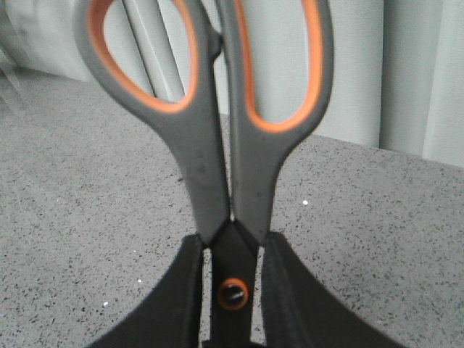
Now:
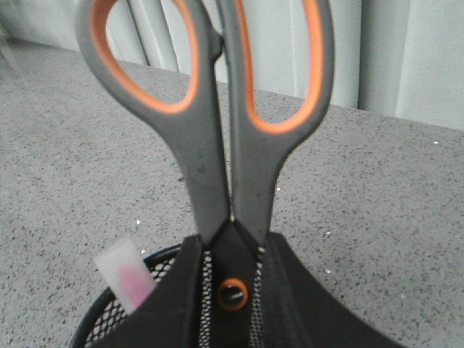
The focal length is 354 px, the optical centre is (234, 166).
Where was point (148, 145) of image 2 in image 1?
[153, 188]
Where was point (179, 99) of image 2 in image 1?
hidden
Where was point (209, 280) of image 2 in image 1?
moved
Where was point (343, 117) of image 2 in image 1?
[365, 158]
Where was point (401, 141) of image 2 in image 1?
[432, 188]
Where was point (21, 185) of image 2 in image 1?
[17, 234]
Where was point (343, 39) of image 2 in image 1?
[364, 75]
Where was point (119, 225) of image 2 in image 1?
[121, 287]
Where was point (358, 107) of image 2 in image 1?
[380, 145]
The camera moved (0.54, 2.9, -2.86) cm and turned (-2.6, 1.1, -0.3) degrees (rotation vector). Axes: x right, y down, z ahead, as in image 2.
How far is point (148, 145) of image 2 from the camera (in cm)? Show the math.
Match in image 1: (153, 188)
Lens distortion: small
With the camera's turn undone = (153, 188) rotated by (2.6, -1.1, 0.3) degrees = (146, 172)
Parallax in y = 172 - 145 = 27 px
Pixels from centre = 172 - 166 = 6 px
Depth = (focal length * move down - pixels from centre * move ahead) / parallax = (354 * 2.9 - 6 * (-2.86)) / 27 = (1026.6 - (-17.16)) / 27 = 1043.76 / 27 = 38.7 cm
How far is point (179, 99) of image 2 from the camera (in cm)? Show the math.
Match in image 1: hidden, so can't triangulate
Depth by eye ~ 46.9 cm
